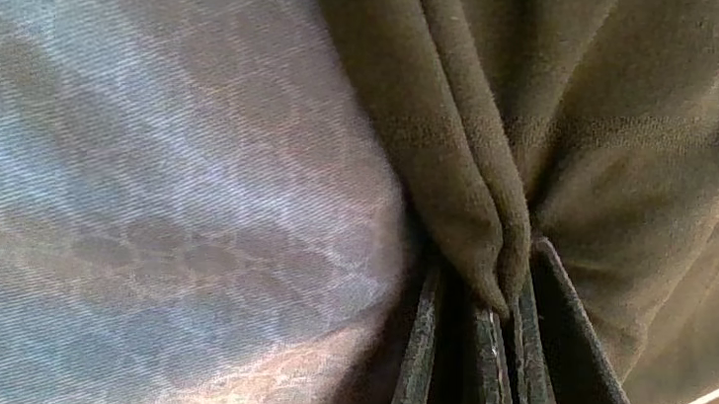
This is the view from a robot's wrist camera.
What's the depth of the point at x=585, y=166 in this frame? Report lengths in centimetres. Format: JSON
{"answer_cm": 12.9}
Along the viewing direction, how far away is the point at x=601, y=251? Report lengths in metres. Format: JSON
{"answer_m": 0.142}
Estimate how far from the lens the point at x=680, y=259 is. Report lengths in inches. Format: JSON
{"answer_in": 5.7}
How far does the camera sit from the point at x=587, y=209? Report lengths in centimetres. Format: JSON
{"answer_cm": 13.9}
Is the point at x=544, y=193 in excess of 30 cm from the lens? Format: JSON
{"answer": false}
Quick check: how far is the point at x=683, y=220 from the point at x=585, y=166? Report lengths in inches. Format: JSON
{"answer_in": 1.3}
